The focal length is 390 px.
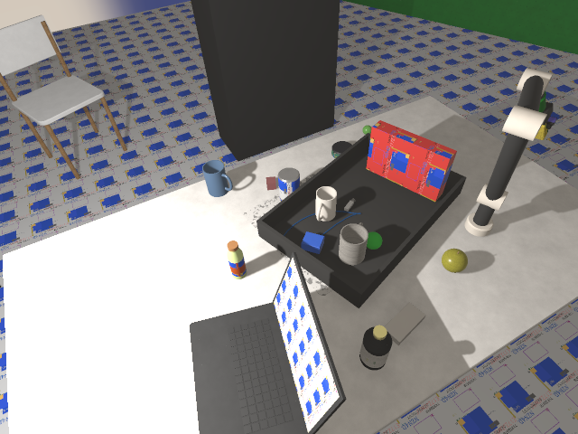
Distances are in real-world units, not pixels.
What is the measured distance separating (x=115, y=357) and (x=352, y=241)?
741mm

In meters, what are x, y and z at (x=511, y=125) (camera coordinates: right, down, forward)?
(0.485, -0.200, 0.840)

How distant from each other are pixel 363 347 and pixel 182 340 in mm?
475

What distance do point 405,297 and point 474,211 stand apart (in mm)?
438

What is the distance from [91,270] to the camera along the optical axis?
3.934ft

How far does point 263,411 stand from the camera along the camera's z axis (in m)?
0.891

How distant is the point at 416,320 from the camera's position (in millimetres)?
1016

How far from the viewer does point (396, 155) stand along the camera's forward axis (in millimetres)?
1323

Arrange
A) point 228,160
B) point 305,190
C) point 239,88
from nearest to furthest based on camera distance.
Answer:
point 305,190 < point 239,88 < point 228,160

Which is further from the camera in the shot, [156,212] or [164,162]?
[164,162]

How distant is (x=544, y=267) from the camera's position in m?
1.135

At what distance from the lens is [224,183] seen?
1368 millimetres

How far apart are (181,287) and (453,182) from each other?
966 mm

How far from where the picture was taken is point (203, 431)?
869 millimetres

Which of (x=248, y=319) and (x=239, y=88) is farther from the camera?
(x=239, y=88)

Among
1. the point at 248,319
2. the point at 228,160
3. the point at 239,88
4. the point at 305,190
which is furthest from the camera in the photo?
the point at 228,160

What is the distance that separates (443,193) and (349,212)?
0.348m

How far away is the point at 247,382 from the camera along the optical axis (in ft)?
3.072

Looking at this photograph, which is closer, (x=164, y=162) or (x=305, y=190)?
(x=305, y=190)

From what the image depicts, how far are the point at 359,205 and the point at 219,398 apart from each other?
0.748 meters

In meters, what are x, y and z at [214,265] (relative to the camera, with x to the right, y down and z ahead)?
(-0.230, 0.149, 1.192)

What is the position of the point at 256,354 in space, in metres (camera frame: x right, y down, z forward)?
(-0.084, 0.351, 0.982)

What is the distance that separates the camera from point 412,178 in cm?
133.4
